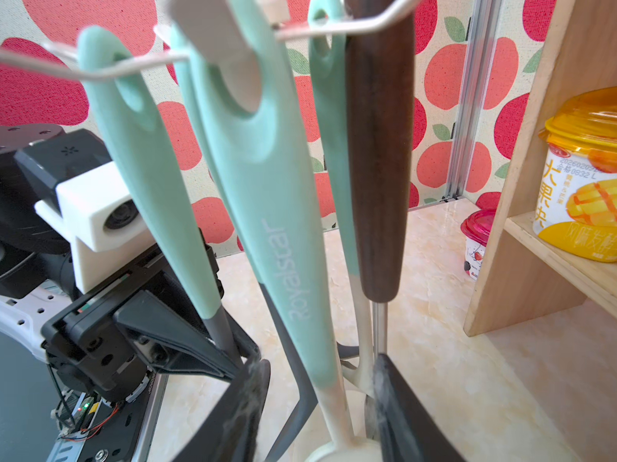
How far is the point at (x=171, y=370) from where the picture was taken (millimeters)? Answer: About 178 mm.
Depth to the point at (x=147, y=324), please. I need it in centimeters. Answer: About 15.1 cm.
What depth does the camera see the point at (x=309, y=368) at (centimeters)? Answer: About 10.8 cm.
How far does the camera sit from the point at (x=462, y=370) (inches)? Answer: About 14.6 in.
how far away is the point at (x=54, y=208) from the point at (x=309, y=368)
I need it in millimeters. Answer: About 140 mm.
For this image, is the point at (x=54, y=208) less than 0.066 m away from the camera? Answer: No.
